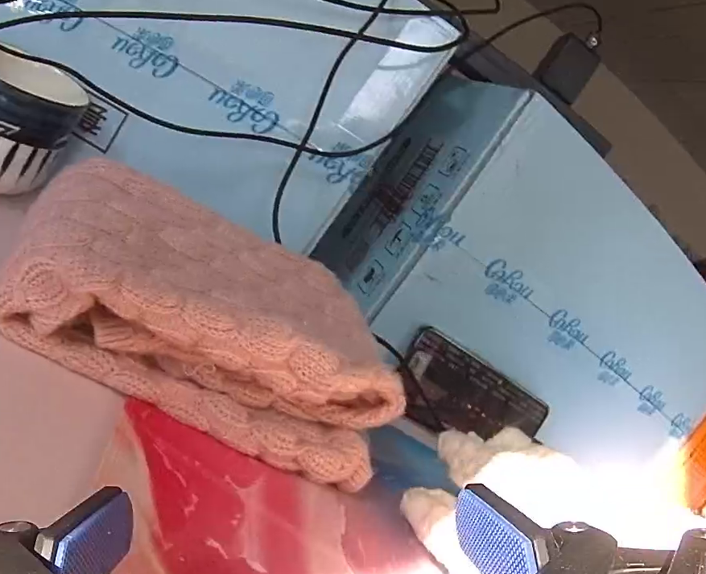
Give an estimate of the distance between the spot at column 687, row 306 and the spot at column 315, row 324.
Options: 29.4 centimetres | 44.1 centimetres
44.1 centimetres

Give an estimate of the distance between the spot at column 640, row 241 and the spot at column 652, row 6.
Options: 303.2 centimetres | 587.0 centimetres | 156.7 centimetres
303.2 centimetres

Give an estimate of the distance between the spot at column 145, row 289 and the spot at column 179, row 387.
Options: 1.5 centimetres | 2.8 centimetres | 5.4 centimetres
5.4 centimetres

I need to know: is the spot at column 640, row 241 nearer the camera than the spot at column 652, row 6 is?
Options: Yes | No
Yes

